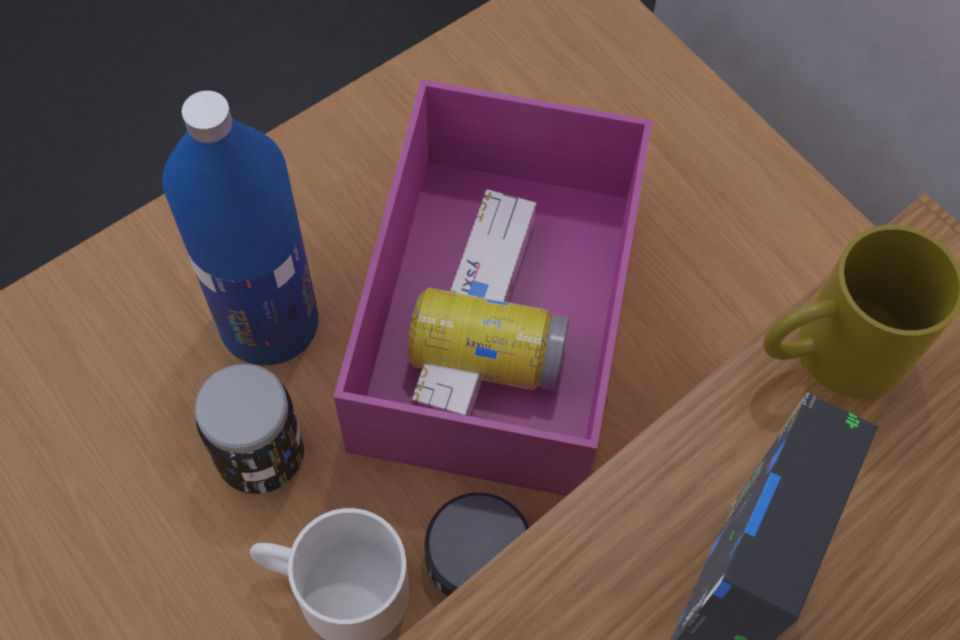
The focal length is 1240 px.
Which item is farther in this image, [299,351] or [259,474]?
[299,351]

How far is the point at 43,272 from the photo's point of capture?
3.615ft

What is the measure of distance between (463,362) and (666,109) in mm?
356

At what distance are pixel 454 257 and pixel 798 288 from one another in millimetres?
311

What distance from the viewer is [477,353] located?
3.309 ft

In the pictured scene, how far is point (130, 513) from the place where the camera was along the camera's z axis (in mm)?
1006

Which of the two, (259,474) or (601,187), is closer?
(259,474)

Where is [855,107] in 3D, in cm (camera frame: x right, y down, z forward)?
(39.9, -22.6, 131.4)

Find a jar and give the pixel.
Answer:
(488,339)

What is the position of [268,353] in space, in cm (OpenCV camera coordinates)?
(-17.9, 2.8, 104.5)

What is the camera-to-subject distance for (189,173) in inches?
32.99

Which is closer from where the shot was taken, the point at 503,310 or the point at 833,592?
the point at 833,592

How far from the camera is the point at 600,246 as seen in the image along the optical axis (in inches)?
44.18

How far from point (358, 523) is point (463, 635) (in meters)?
0.279

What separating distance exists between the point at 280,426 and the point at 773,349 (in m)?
0.392

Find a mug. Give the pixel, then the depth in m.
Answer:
[344,574], 0.983 m

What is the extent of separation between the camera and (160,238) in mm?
1120

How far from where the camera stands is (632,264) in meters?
1.118

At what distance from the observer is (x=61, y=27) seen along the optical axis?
210.6cm
